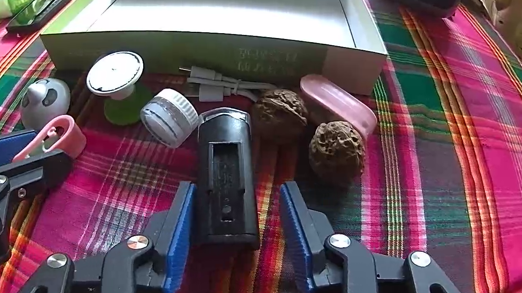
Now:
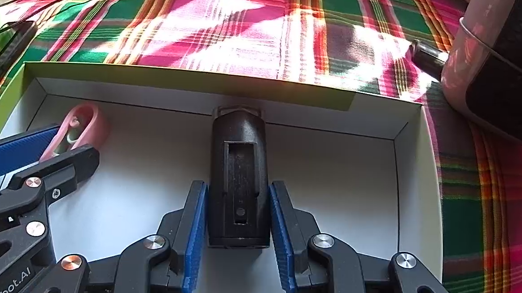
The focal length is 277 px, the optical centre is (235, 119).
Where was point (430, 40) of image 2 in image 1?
out of view
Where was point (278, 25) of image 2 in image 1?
out of view
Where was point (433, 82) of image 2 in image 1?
out of view
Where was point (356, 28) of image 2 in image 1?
out of view
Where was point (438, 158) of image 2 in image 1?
[371, 10]
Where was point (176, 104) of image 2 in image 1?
out of view
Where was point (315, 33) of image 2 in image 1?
out of view
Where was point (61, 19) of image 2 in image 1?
out of view
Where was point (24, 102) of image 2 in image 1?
out of view
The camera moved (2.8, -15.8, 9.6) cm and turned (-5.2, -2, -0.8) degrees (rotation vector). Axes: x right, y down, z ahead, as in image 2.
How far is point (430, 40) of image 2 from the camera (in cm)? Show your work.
In image 1: out of view, so can't triangulate
Depth ≈ 19.6 cm
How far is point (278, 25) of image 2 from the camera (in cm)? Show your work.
In image 1: out of view, so can't triangulate
Depth ≈ 20.0 cm
